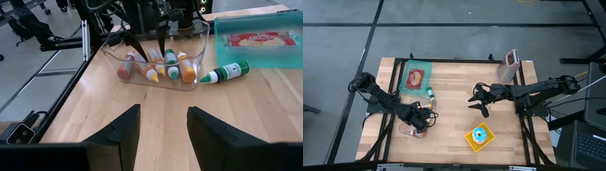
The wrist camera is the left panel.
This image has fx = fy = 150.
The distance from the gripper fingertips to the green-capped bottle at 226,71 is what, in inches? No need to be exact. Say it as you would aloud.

Twelve inches

